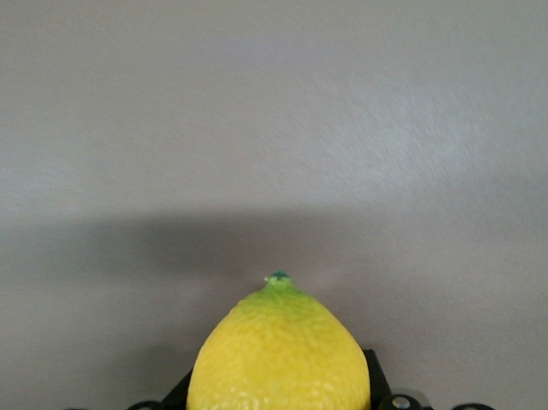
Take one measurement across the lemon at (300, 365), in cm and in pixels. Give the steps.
Actual span ≈ 5.6 cm
Opposite edges: (195, 365), (366, 365)
Span in the image = 366 - 195 = 171 px
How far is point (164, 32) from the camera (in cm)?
16.5
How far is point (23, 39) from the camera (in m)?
0.164
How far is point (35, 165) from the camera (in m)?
0.170
